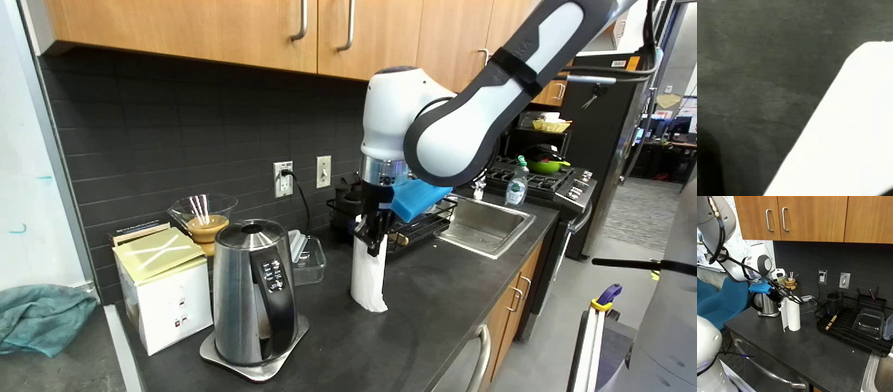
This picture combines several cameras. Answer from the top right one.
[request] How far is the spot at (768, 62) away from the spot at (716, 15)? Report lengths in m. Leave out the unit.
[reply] 0.046
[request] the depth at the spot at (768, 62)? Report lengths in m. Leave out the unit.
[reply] 0.358
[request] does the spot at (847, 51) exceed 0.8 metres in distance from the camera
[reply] no
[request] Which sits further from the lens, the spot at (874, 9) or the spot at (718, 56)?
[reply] spot at (718, 56)
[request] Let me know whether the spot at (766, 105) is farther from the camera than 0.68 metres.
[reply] no
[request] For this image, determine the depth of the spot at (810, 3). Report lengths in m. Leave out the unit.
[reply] 0.328
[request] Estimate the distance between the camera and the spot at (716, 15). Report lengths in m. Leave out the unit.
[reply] 0.355
